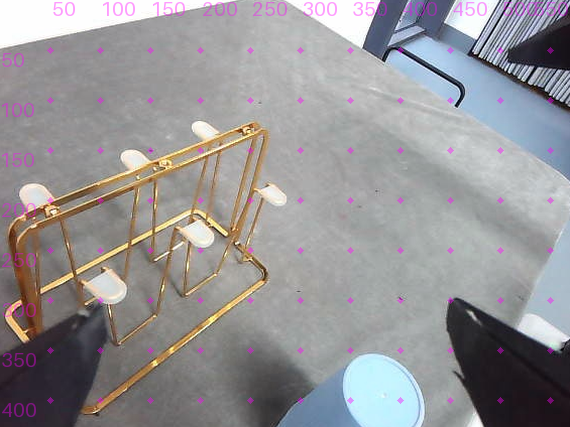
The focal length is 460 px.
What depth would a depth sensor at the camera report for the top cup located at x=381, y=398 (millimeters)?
about 304 millimeters

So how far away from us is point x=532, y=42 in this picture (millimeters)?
about 303 millimeters

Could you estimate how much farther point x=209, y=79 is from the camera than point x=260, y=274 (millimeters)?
about 252 millimeters

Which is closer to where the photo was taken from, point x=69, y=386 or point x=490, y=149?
point x=69, y=386

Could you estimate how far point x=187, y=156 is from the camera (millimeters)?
about 626 millimeters

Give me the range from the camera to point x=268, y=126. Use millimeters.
about 733 millimeters

